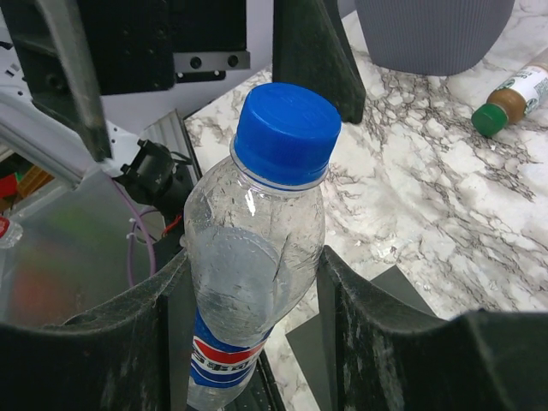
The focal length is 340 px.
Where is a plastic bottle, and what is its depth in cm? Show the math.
Pixel: (10, 229)
Opposite edges: (11, 221), (11, 247)
Span in pixels = 247 − 221 = 26 px
True span ≈ 6.3 cm
Depth = focal length × true span / span in pixels = 340 × 6.3 / 26 = 82.4 cm
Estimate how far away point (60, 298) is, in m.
0.627
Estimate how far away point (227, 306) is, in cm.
12.2
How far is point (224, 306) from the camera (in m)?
0.123
